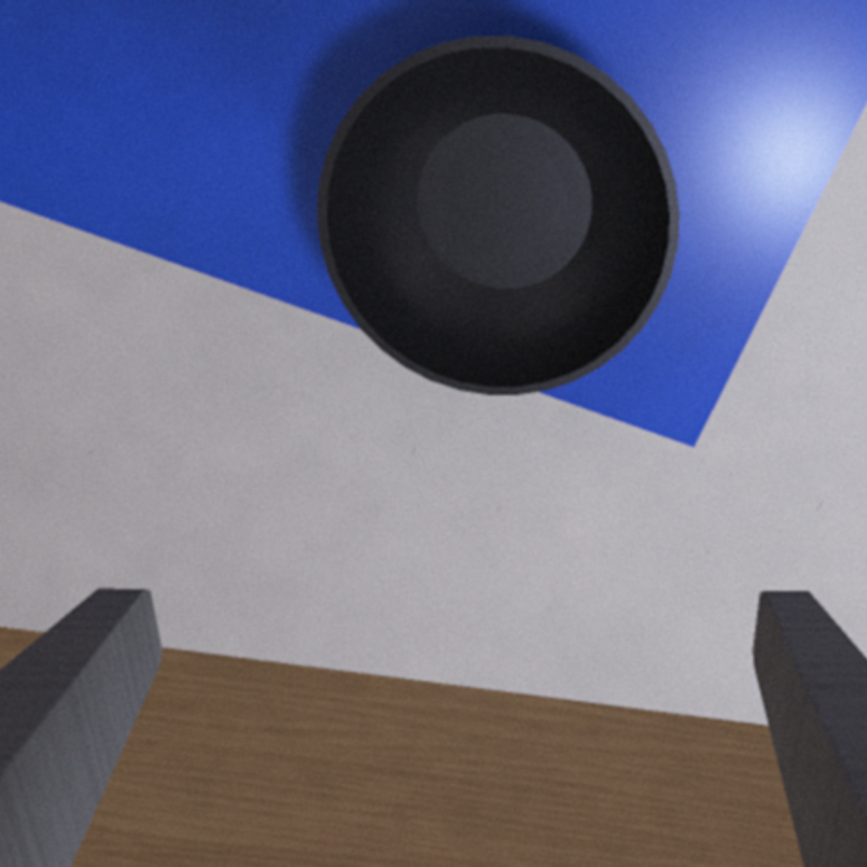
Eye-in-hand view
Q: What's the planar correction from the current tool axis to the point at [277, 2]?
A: 7.2 centimeters to the left, 6.3 centimeters up
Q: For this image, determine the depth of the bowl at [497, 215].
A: 33.7 centimeters
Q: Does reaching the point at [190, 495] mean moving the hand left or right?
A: left
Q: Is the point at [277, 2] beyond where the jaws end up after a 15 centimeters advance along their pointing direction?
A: yes
